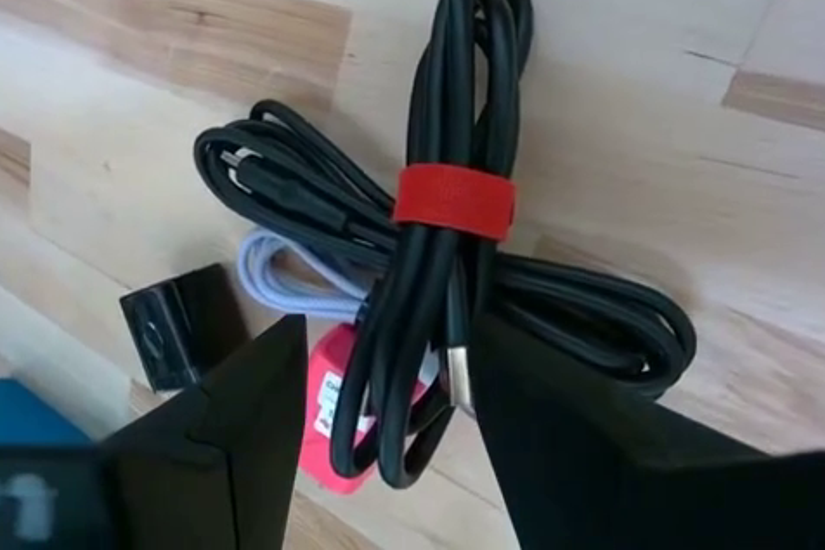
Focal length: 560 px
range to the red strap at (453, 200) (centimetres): 12.0
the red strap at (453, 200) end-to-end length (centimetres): 2.6
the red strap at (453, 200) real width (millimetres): 14
